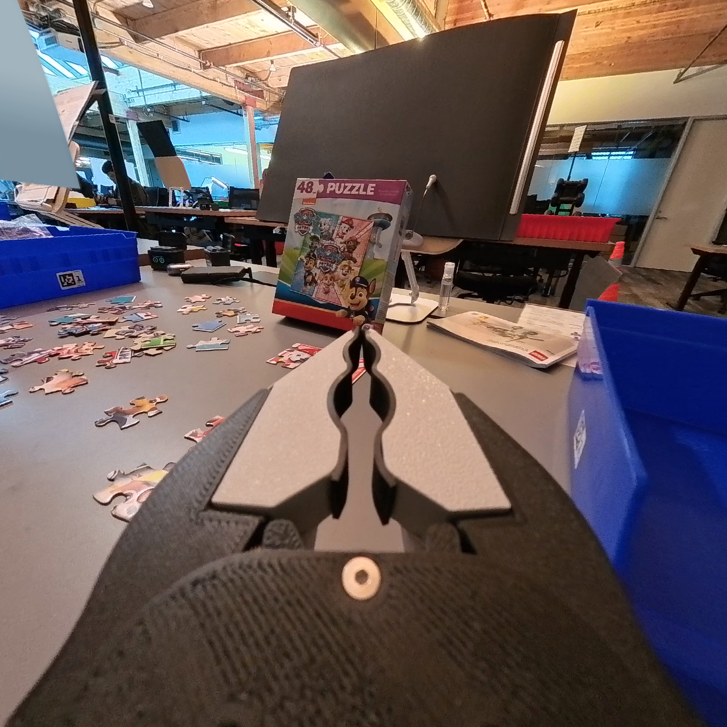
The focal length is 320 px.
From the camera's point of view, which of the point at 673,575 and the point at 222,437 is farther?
the point at 673,575

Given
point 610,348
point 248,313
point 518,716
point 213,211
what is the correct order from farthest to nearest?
point 213,211, point 248,313, point 610,348, point 518,716

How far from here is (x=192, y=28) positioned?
14.837 feet

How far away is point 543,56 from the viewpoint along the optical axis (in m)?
0.398

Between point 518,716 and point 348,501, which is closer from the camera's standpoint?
point 518,716

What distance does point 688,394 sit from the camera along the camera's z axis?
298mm

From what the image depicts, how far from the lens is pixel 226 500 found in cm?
6.5

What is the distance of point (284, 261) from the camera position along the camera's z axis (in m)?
0.497

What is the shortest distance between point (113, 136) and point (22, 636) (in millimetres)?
1931

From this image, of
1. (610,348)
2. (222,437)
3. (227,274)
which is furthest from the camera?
(227,274)

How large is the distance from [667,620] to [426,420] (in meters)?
0.183

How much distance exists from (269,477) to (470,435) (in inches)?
1.94

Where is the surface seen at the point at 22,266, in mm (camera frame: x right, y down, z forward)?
(-554, -158, 512)

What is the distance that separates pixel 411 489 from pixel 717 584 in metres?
0.227

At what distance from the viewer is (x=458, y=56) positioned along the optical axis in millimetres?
441

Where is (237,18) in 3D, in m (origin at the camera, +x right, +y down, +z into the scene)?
(-1.834, -4.988, 4.513)

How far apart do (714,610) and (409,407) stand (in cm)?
20.9

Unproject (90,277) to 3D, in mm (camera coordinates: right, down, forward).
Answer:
(-529, -166, 611)

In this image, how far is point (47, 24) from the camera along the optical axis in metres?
4.137

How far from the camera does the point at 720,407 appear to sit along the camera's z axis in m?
0.289

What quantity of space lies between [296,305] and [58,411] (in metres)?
0.296

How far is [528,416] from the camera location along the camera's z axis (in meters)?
0.308

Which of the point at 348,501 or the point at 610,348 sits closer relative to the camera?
the point at 348,501
